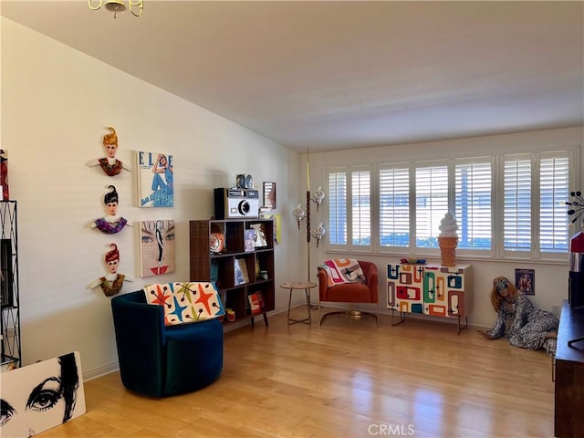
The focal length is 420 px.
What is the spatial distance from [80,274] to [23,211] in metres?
0.68

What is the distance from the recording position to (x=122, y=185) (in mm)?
3832

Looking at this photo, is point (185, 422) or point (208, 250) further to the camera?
point (208, 250)

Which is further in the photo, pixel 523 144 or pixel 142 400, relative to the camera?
pixel 523 144

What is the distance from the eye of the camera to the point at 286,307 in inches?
238

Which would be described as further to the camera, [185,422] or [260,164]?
[260,164]

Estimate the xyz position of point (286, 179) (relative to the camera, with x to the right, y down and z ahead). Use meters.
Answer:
(-0.09, -0.57, 6.10)

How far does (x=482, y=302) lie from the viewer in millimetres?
5066

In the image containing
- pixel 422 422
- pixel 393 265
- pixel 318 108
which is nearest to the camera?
pixel 422 422

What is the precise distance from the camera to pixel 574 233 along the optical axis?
4.57 metres

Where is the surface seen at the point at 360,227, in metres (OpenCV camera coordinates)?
(0.96, 0.12, 5.92)

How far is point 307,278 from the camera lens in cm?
636

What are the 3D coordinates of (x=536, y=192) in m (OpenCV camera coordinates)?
(2.73, -0.29, 4.75)

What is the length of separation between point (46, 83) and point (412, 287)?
4217mm

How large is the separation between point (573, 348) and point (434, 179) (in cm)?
339

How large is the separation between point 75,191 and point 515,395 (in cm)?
376

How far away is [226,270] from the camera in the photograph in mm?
4762

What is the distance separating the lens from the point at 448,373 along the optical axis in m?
3.60

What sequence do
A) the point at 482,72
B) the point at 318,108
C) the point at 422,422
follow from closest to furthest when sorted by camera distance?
the point at 422,422
the point at 482,72
the point at 318,108

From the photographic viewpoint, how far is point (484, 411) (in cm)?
289

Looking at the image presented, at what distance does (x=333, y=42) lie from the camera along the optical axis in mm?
3021

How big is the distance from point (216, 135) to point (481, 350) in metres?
3.61

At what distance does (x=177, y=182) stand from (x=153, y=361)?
6.21 ft
